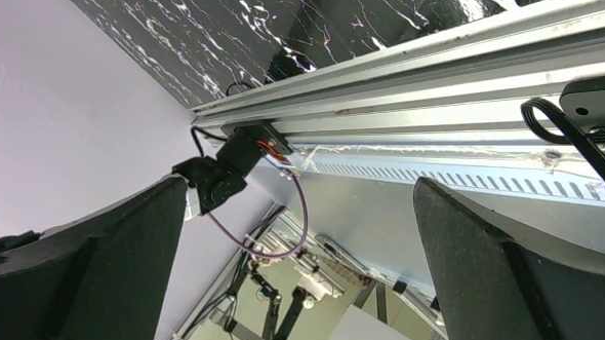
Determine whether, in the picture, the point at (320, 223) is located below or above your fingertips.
below
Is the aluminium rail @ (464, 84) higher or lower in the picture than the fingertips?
higher
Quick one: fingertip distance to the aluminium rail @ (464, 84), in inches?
~7.1 inches
